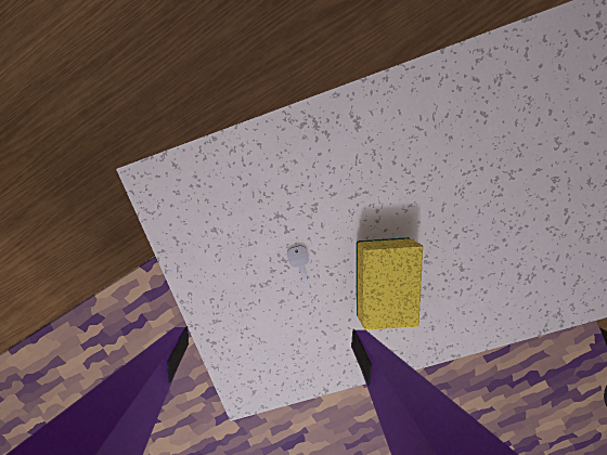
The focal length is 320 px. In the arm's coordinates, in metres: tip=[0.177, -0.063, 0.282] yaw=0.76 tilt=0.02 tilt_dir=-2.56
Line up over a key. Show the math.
Key: at (299, 260)
Where the gripper would land: (275, 243)
Offset right in the picture ≈ 0.028 m
Offset up in the picture ≈ -0.018 m
Picture right, in the arm's axes = (cos(yaw), sin(yaw)) = (cos(0.76), sin(0.76)) = (0.725, 0.689)
Picture up, in the arm's axes = (-sin(yaw), cos(yaw)) = (-0.689, 0.725)
Move = offset right * picture right + offset up * picture up = 0.028 * (0.725, 0.689) + (-0.018) * (-0.689, 0.725) = (0.033, 0.006) m
Goal = tip + move = (0.177, -0.063) + (0.033, 0.006) = (0.210, -0.057) m
Distance to move = sqrt(0.033^2 + 0.006^2) = 0.034 m
Lined up before the move (within 0.02 m)? 0.034 >= 0.02, so no
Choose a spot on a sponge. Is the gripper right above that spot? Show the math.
Sponge: at (388, 283)
Where the gripper would land: (275, 243)
Offset right in the picture ≈ 0.119 m
Offset up in the picture ≈ -0.032 m
Picture right, in the arm's axes = (cos(yaw), sin(yaw)) = (cos(0.76), sin(0.76)) = (0.725, 0.689)
Picture up, in the arm's axes = (-sin(yaw), cos(yaw)) = (-0.689, 0.725)
Move = offset right * picture right + offset up * picture up = 0.119 * (0.725, 0.689) + (-0.032) * (-0.689, 0.725) = (0.108, 0.059) m
Goal = tip + move = (0.177, -0.063) + (0.108, 0.059) = (0.285, -0.004) m
Distance to move = sqrt(0.108^2 + 0.059^2) = 0.123 m
Lined up (within 0.02 m)? 0.123 >= 0.02, so no
